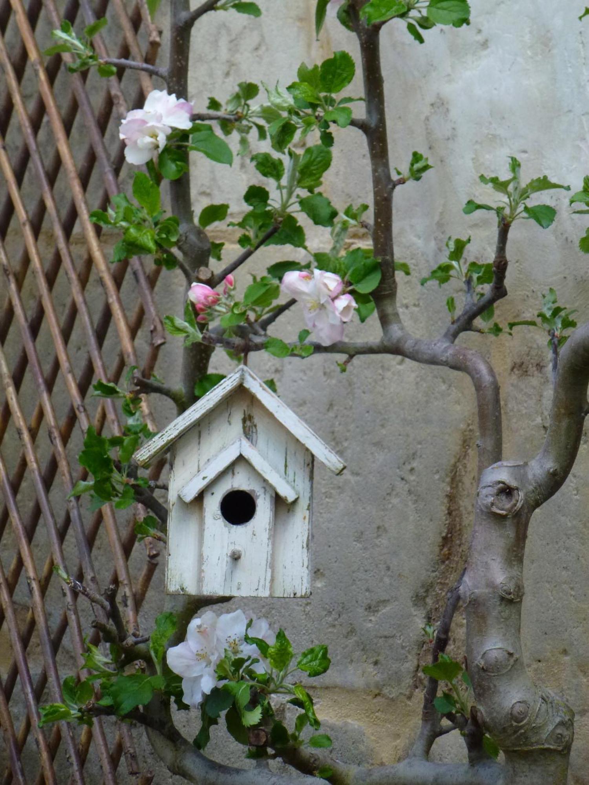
From the viewpoint of this photo, the white birdhouse is 4.3 ft away.
The longest measurement of the pink blossom near (320, 302) is around 0.2 ft.
The span of the white birdhouse from edge to edge is 0.6 ft.
The true width of the apple blossom near (213, 650) is 0.3 ft.
The distance separating the pink blossom near (320, 302) and the white birdhouse near (238, 493) is roughly 0.6 ft.
